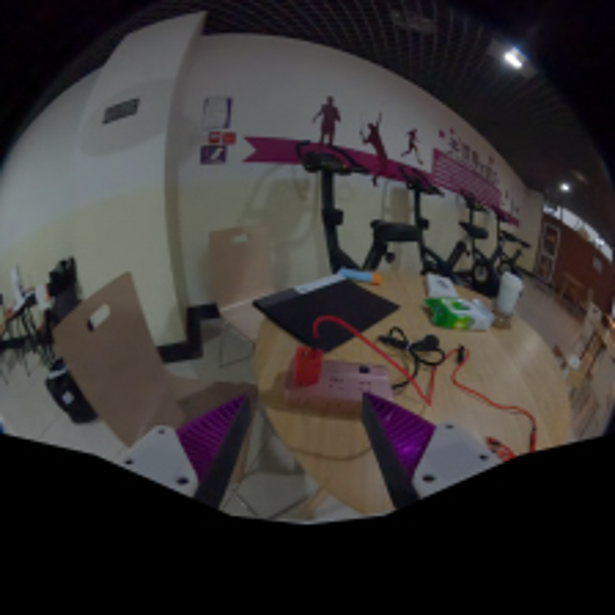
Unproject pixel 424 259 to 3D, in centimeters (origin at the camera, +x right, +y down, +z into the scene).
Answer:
(114.9, -46.7, 214.9)

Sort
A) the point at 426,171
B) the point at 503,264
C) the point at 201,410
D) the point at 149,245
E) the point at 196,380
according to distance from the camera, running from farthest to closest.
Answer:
1. the point at 503,264
2. the point at 426,171
3. the point at 149,245
4. the point at 196,380
5. the point at 201,410

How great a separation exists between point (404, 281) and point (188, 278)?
1652 millimetres

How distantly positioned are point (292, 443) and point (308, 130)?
211.4 centimetres

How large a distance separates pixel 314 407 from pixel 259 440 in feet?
2.96

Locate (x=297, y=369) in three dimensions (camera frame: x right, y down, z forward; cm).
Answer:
(-1.4, 8.8, 33.1)

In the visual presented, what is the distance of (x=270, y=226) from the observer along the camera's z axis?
1.90 metres

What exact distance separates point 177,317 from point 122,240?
24.37 inches

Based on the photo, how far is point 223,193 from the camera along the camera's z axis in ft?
5.28

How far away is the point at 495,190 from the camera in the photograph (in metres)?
3.12

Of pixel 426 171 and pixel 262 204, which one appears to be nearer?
pixel 262 204

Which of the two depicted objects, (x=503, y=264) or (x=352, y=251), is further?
(x=503, y=264)

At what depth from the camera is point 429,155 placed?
85.85 inches

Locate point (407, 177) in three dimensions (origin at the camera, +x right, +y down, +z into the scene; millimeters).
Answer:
(966, -1253, 1932)

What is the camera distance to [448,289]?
2.375 feet

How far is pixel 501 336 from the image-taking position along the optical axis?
525 millimetres

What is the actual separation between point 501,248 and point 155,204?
12.076 feet

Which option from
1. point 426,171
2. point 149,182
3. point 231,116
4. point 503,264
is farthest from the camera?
point 503,264

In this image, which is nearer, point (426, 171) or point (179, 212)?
point (179, 212)

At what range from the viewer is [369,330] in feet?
1.73

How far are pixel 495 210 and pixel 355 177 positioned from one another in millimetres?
3510

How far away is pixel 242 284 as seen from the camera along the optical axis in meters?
1.36

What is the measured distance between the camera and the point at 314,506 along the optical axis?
2.324 ft
